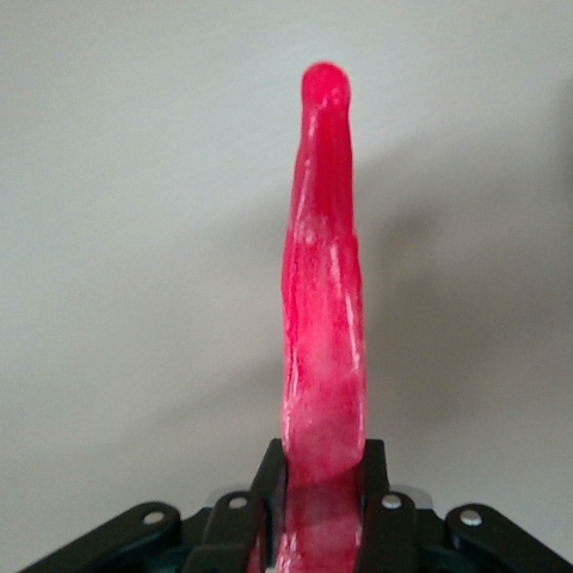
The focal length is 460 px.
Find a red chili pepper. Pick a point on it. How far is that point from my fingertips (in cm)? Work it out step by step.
Where the fingertips would meet: at (325, 466), depth ≈ 16.4 cm
Red chili pepper: at (325, 367), depth ≈ 13.1 cm
Ahead = object depth - fingertip depth = 13.1 - 16.4 = -3.3 cm
Right of the fingertips ≈ 0.2 cm
Down from the fingertips ≈ -4.1 cm
Straight-line distance = √(ahead² + right² + down²) = √((-3.3)² + 0.2² + (-4.1)²) = 5.3 cm
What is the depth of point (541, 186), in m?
0.227
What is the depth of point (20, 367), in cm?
25.2
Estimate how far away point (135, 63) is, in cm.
21.0
